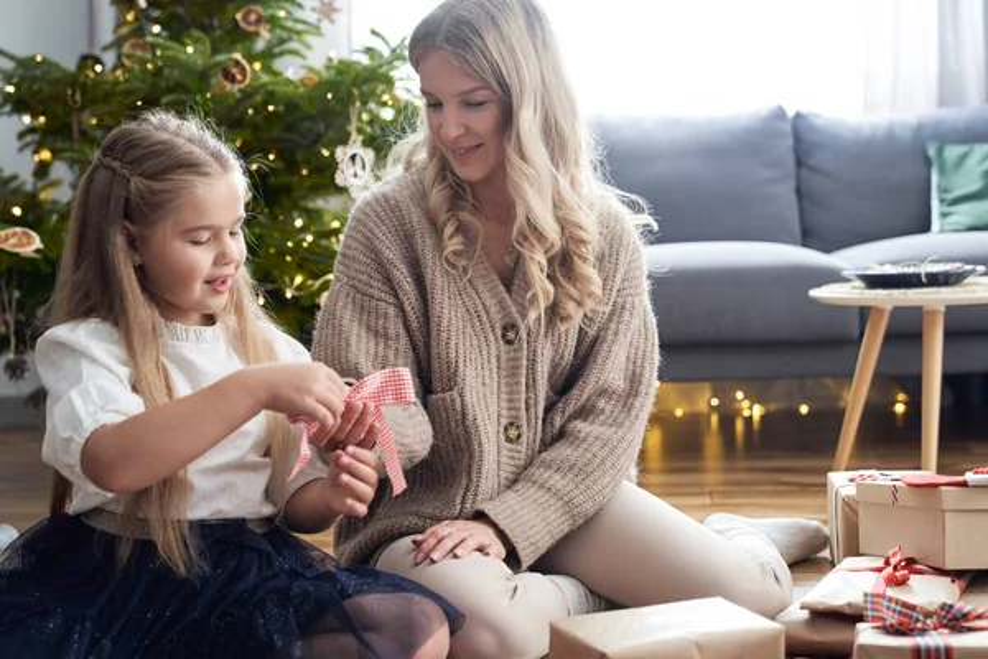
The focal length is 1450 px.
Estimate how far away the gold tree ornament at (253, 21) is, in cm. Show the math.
Opposite edges: (235, 18), (266, 18)
Physical size ≈ 8.0 cm
Apparent size = 266 − 235 = 31 px
Depth = focal length × physical size ÷ apparent size = 1450 × 8.0 ÷ 31 = 374.2 cm
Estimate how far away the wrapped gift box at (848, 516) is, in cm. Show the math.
Opposite edges: (836, 471), (836, 563)
Physical size ≈ 14.5 cm
Apparent size = 563 − 471 = 92 px
Depth = focal length × physical size ÷ apparent size = 1450 × 14.5 ÷ 92 = 228.5 cm
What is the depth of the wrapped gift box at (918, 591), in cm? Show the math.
Opposite edges: (813, 587), (964, 586)
Physical size ≈ 19.7 cm
Apparent size = √((964 − 813)² + (587 − 586)²) = 151 px
Depth = focal length × physical size ÷ apparent size = 1450 × 19.7 ÷ 151 = 189.2 cm
